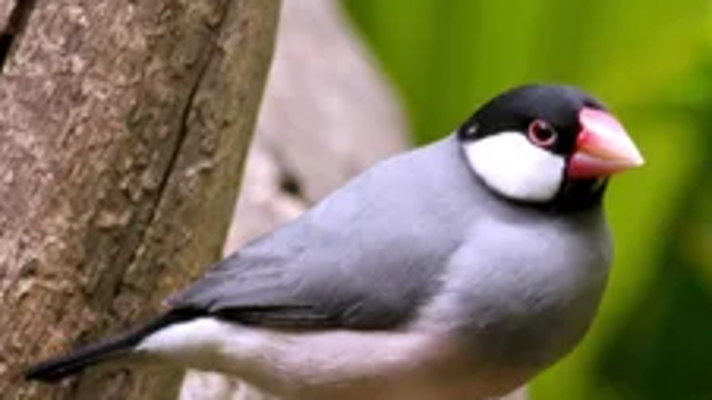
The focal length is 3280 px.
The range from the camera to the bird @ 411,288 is 72 centimeters.
